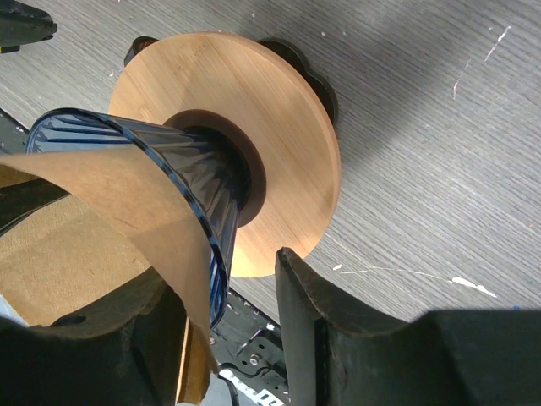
How much greater is the camera distance to point <17, 140> than to the dripper at <203, 173>, in millimetres? No need to be exact.
About 251 mm
Can you tell me whether point <303, 342> or point <344, 106> is closer to the camera?
Point <303, 342>
Find the depth of point <327, 389>. Measure in millimetres. No need to be exact.
About 64 mm
Is point <237, 41> nearer than 80 mm to the camera or not? (yes/no)
No
please estimate depth for point <31, 191>
Measure in millimetres. No need to be exact.
About 112 mm
